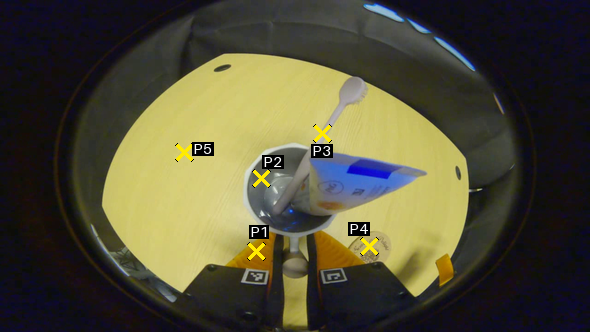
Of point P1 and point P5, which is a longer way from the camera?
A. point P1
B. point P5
B.
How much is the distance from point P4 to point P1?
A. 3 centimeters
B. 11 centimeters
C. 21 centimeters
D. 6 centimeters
C.
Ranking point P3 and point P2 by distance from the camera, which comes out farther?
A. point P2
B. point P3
A.
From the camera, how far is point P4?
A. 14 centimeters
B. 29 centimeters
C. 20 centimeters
C.
